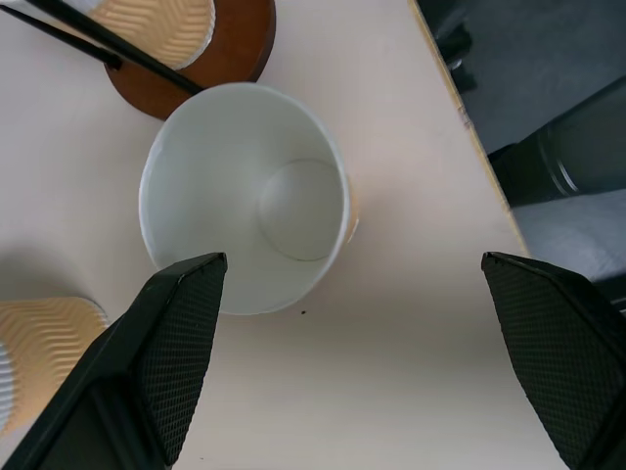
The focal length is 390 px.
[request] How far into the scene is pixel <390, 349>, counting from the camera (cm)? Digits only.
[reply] 21.0
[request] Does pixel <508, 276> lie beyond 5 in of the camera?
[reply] No.
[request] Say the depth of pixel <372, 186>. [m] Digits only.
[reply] 0.208
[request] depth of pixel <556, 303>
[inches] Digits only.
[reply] 2.9
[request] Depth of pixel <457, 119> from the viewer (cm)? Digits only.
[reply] 19.5
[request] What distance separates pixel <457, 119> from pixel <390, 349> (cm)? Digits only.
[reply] 12.5
